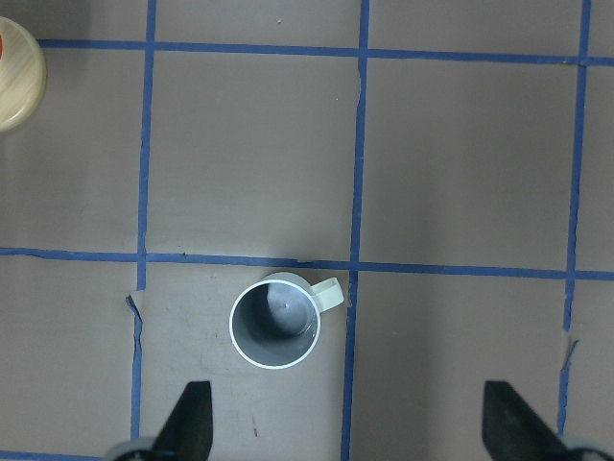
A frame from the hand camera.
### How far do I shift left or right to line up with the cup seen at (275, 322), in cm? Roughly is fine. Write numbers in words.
Left by five centimetres.

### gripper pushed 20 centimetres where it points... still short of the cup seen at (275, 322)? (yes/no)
Yes.

